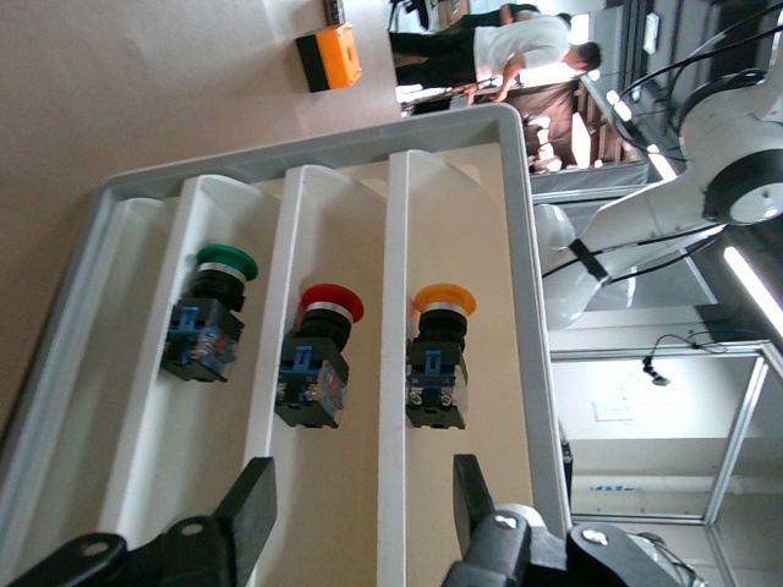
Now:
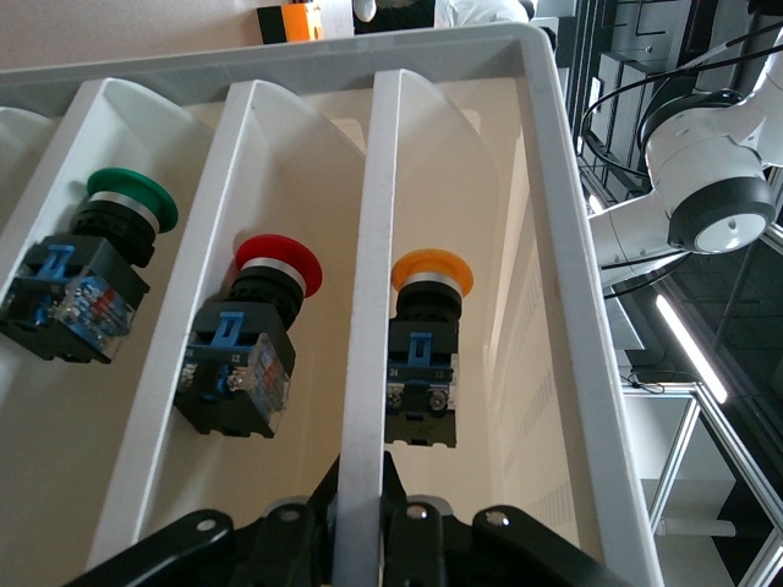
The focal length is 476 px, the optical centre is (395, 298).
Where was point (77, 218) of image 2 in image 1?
[194, 283]
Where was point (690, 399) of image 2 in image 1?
[756, 357]
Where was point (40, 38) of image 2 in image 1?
[143, 130]
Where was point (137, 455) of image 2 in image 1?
[256, 444]
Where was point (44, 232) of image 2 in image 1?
[176, 296]
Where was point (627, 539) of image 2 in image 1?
[549, 487]
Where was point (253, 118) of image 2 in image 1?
[305, 189]
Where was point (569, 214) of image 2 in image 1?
[527, 270]
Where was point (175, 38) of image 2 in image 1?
[232, 92]
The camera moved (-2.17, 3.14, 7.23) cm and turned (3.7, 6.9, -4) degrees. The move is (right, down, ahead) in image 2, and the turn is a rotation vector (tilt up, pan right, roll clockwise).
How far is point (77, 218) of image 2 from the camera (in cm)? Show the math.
Match in image 1: (194, 283)
Lens distortion: small
Without the rotation = (194, 283) rotated by (-3.7, -6.9, 4) degrees = (123, 297)
Parallax in y = 297 - 218 = 79 px
Pixels from centre = 297 - 298 = -1 px
Depth = (focal length · move down - pixels from centre · move ahead) / parallax = (476 · 3.14 - (-1) · 7.23) / 79 = (1494.64 - (-7.23)) / 79 = 1501.87 / 79 = 19.0 cm
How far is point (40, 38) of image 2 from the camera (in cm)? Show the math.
Match in image 1: (143, 130)
Lens distortion: small
Without the rotation = (143, 130) rotated by (-3.7, -6.9, 4) degrees = (84, 133)
Parallax in y = 133 - 38 = 95 px
Pixels from centre = 133 - 298 = -165 px
Depth = (focal length · move down - pixels from centre · move ahead) / parallax = (476 · 3.14 - (-165) · 7.23) / 95 = (1494.64 - (-1192.95)) / 95 = 2687.59 / 95 = 28.3 cm
